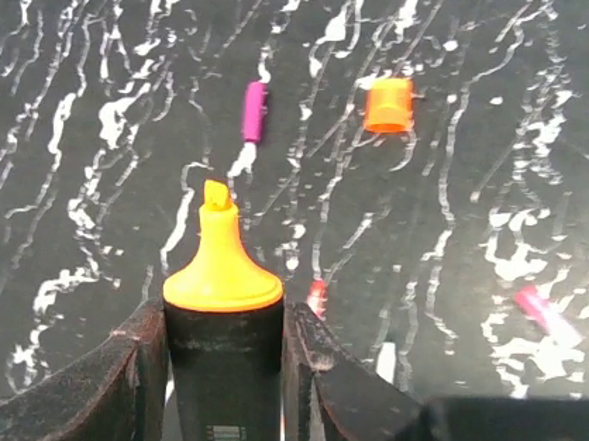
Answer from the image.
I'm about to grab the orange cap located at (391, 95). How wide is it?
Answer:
2.8 centimeters.
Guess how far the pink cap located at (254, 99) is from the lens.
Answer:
43.0 centimeters.
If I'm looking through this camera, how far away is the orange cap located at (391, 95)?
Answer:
38.5 centimeters.
